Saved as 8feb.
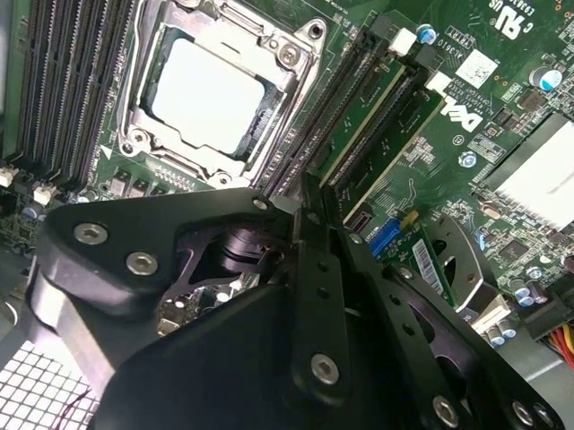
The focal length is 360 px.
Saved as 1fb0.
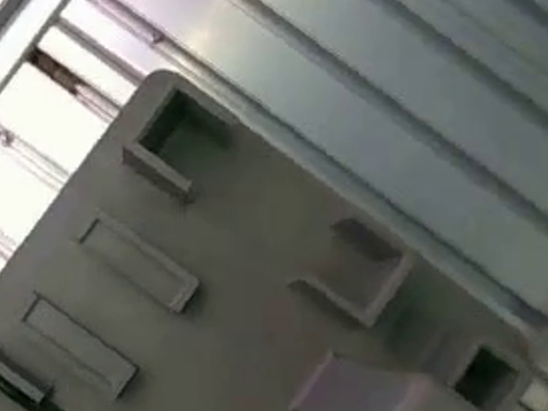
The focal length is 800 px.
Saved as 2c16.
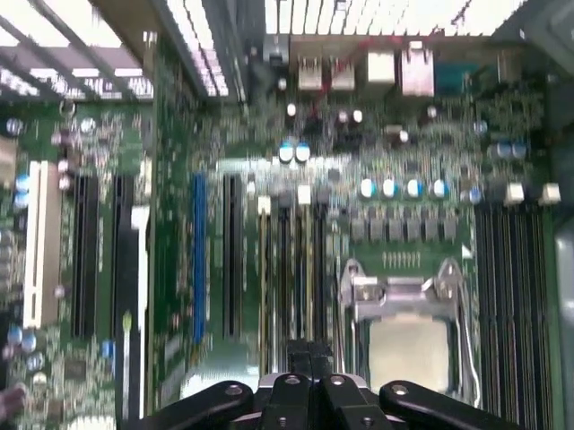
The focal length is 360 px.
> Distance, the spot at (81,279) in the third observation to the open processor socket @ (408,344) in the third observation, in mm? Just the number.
180
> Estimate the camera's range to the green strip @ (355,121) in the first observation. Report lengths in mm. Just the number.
156
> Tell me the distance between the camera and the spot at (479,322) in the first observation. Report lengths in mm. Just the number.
207
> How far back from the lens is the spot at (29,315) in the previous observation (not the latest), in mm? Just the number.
335
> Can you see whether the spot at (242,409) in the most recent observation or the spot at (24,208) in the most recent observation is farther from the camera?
spot at (24,208) in the most recent observation
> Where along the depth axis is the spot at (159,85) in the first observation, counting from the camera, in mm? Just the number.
157
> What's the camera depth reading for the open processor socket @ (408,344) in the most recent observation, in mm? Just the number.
190
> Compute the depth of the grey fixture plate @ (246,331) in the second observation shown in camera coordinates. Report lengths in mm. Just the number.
359
